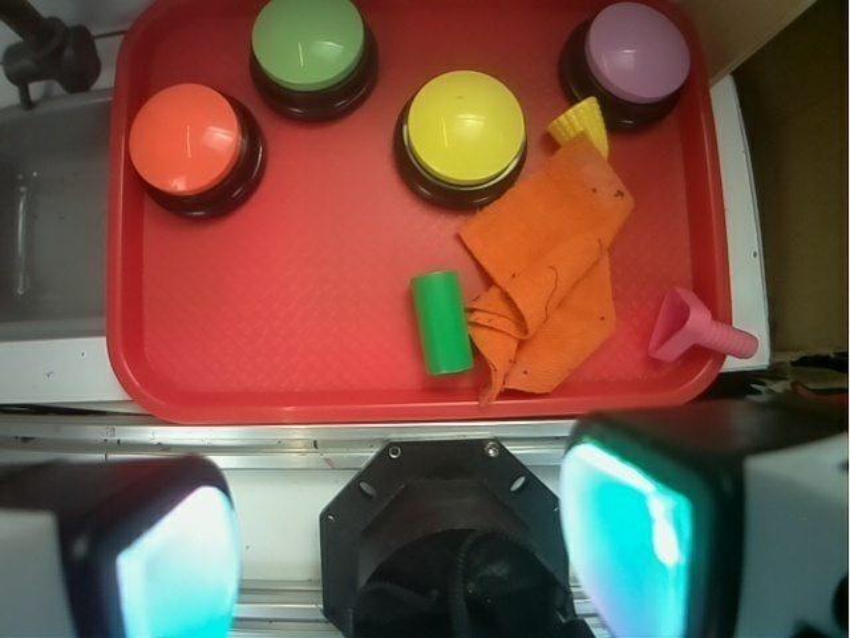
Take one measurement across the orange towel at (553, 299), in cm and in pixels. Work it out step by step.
Real span ≈ 12.6 cm
Opposite edges: (541, 169), (561, 381)
Span in pixels = √((561 − 541)² + (381 − 169)²) = 213 px
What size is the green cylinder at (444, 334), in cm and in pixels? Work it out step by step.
Real span ≈ 5.8 cm
Opposite edges: (433, 273), (451, 373)
Span in pixels = √((451 − 433)² + (373 − 273)²) = 102 px
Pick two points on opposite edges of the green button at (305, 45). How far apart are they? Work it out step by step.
Real span ≈ 6.6 cm
Opposite edges: (253, 45), (363, 45)
Span in pixels = 363 − 253 = 110 px
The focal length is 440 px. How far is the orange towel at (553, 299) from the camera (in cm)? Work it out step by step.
Depth = focal length × real span ÷ span in pixels = 440 × 12.6 ÷ 213 = 26.0 cm
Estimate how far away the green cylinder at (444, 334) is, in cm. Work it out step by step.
Depth = focal length × real span ÷ span in pixels = 440 × 5.8 ÷ 102 = 25.0 cm
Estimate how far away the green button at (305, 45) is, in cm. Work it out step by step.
Depth = focal length × real span ÷ span in pixels = 440 × 6.6 ÷ 110 = 26.4 cm
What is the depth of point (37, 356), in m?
0.276
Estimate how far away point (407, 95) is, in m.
0.286
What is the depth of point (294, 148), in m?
0.284
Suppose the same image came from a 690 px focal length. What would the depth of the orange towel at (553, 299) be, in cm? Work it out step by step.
Depth = focal length × real span ÷ span in pixels = 690 × 12.6 ÷ 213 = 40.8 cm
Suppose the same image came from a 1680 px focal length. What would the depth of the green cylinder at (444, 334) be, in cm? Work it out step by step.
Depth = focal length × real span ÷ span in pixels = 1680 × 5.8 ÷ 102 = 95.5 cm
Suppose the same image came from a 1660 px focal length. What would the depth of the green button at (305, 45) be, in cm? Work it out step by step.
Depth = focal length × real span ÷ span in pixels = 1660 × 6.6 ÷ 110 = 99.6 cm
